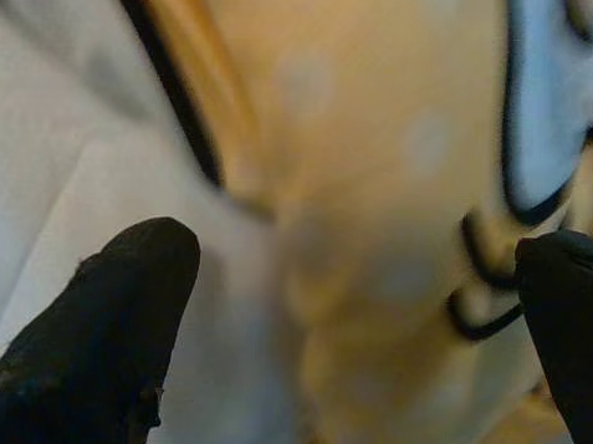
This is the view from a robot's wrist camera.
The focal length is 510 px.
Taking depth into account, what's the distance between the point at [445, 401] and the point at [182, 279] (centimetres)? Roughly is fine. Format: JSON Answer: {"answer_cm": 8}
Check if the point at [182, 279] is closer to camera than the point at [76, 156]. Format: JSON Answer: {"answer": true}
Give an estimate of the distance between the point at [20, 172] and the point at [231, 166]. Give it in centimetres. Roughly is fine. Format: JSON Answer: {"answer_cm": 7}
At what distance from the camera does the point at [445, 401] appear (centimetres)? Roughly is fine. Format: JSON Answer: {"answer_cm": 13}
